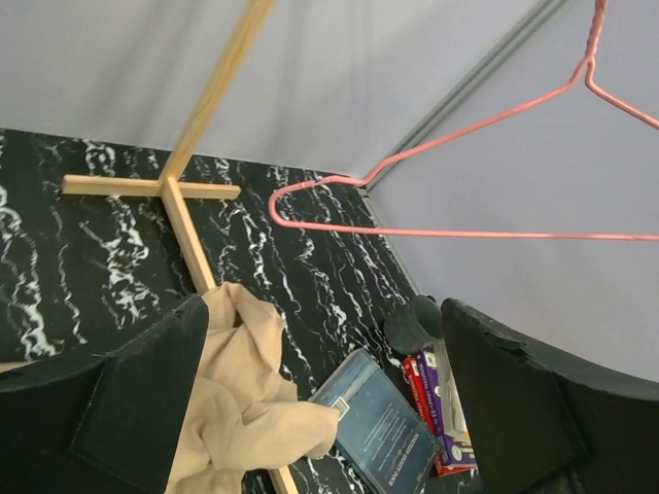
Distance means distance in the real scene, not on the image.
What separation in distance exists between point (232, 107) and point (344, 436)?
548 millimetres

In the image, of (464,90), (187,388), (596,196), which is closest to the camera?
(187,388)

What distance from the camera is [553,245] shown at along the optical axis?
80.5cm

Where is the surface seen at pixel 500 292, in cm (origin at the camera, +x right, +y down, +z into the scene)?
(37.5, 9.3, 88.1)

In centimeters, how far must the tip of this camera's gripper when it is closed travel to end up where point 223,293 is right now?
41.3

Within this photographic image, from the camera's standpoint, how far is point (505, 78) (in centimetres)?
85.2

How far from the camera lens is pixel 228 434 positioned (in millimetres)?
409

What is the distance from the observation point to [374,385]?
0.643 m

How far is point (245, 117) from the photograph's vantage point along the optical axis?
0.707 m

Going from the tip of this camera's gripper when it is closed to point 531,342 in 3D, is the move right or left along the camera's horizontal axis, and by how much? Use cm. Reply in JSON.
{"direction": "right", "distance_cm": 5.1}

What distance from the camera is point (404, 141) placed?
100.2cm

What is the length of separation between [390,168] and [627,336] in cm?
63.0

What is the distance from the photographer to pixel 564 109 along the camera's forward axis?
780 millimetres

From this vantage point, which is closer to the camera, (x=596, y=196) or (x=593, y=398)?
(x=593, y=398)

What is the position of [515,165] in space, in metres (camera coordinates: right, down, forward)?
(0.392, -0.182, 0.847)

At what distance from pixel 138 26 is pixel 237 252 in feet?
1.108

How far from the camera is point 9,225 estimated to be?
466 mm

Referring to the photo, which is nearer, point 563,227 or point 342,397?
point 342,397

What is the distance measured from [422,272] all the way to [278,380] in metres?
0.576

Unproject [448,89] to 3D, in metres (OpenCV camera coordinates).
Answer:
(0.264, -0.364, 0.898)

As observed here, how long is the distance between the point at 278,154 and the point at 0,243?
50.9 cm

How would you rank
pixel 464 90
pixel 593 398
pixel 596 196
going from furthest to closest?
pixel 464 90 → pixel 596 196 → pixel 593 398

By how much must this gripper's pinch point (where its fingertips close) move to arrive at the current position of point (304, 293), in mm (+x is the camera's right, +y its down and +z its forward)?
(-44, 56, 550)

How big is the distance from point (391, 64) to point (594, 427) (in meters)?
0.786

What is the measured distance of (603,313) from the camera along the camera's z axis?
29.54 inches

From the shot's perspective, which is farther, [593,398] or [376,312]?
[376,312]

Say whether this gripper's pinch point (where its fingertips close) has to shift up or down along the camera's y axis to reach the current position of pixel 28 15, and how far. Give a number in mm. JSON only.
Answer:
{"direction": "up", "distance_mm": 274}
